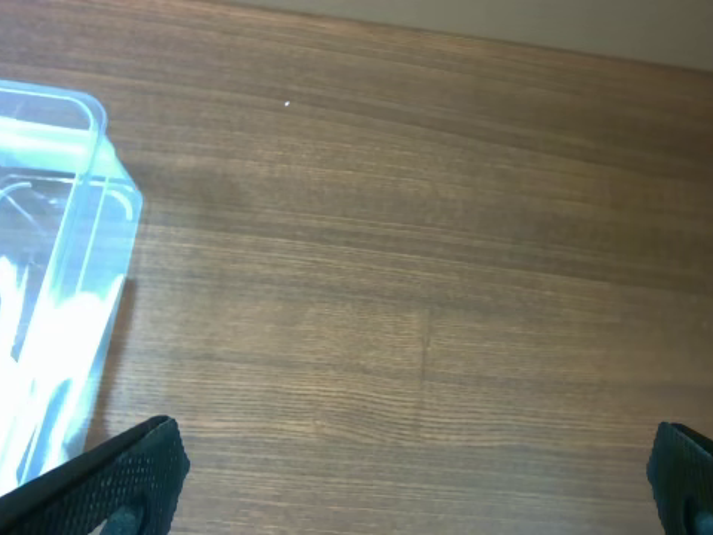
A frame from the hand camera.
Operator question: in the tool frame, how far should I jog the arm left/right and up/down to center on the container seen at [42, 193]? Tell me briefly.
You'd move 0.286 metres left and 0.029 metres down.
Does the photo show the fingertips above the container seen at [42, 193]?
No.
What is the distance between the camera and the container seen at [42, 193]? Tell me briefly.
0.362 metres from the camera.
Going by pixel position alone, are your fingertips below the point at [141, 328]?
Yes.
